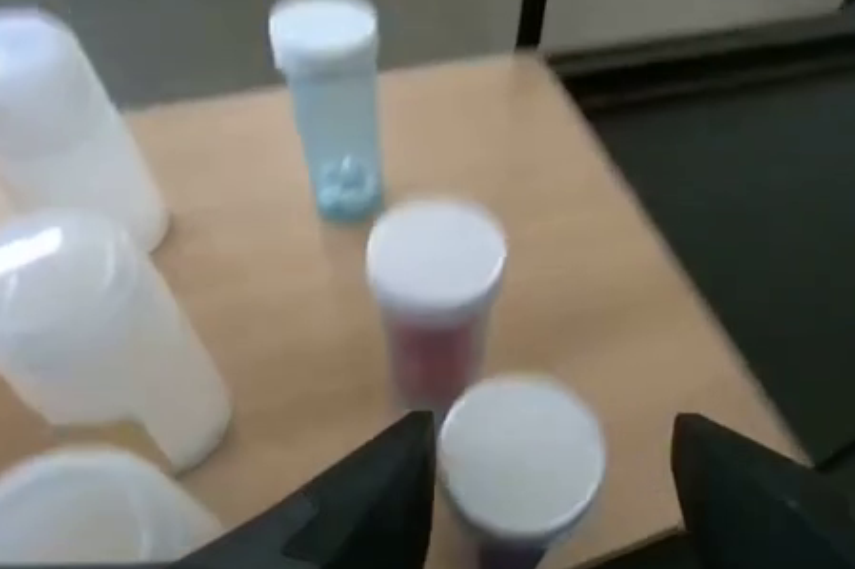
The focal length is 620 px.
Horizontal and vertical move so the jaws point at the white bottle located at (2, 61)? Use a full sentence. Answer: To aim the arm at the white bottle located at (2, 61), jog it 12.1 cm to the left and 6.5 cm up.
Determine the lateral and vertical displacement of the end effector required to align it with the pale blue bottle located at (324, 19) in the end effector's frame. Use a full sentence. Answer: To line the gripper up with the pale blue bottle located at (324, 19), it should move 5.5 cm to the left and 7.6 cm up.
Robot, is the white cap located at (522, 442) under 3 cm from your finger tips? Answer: Yes.
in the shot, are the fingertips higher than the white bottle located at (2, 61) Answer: No.
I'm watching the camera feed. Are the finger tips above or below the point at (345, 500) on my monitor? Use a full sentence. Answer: The finger tips appear above the point at (345, 500) in the picture.
